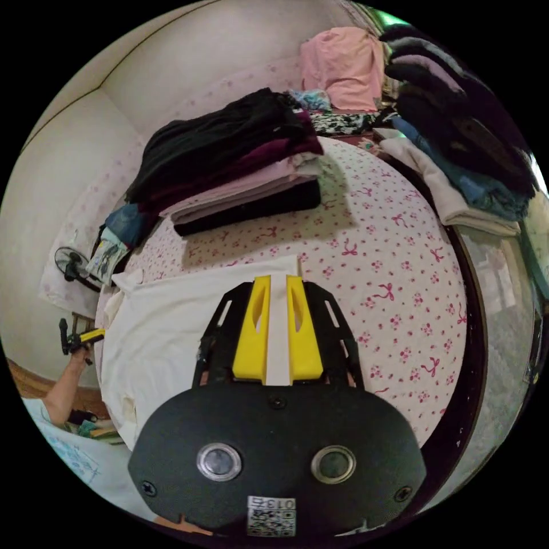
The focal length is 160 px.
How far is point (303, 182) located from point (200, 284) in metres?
0.259

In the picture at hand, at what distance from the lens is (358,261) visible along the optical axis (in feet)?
0.686

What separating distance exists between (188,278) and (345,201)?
1.109 feet

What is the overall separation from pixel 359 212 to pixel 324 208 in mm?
63

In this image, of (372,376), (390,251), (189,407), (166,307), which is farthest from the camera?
(166,307)

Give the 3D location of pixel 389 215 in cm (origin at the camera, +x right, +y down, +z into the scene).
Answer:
(19.1, -10.7, 21.8)

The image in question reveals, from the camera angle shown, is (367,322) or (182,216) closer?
(367,322)

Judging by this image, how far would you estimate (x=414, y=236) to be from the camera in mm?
192

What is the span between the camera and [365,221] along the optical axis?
0.748ft

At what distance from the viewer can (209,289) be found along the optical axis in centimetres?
27.1

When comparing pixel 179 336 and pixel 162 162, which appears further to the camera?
pixel 179 336

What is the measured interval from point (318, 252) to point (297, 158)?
139mm

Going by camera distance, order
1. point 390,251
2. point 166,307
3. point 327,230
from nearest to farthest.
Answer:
point 390,251 → point 327,230 → point 166,307

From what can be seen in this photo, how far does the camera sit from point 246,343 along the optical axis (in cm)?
7.0

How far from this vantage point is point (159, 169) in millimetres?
171

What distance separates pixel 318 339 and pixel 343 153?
448mm

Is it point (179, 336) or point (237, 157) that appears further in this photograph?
point (179, 336)

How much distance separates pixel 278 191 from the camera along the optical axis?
0.242m

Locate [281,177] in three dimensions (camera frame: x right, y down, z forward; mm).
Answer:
(7, -151, 211)

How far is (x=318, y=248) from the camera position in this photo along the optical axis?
236 mm

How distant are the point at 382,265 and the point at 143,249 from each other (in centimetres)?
66.0

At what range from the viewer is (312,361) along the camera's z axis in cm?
6.3

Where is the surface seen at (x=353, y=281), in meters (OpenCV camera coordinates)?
(0.103, 0.003, 0.202)
